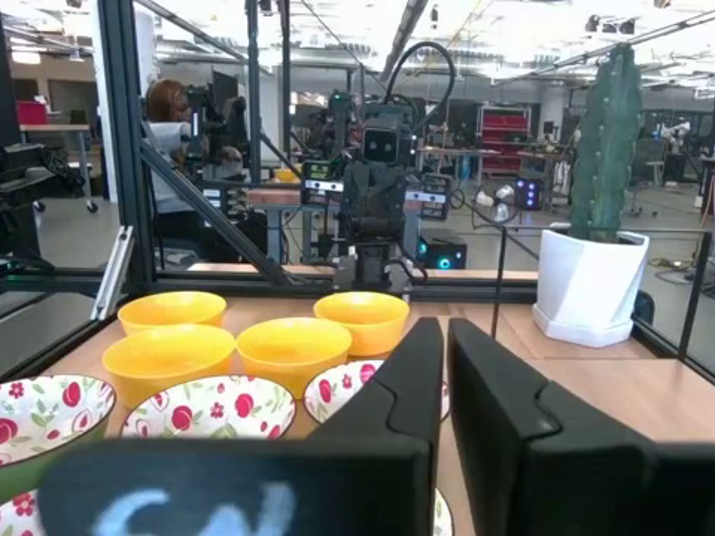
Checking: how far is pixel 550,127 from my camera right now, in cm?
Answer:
442.9 cm
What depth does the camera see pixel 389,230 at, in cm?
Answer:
73.8 cm
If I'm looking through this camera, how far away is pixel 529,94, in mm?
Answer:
4341 mm
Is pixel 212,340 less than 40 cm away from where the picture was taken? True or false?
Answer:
false
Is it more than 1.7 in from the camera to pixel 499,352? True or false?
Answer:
true
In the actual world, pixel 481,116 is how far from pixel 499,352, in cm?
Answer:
445.8 cm
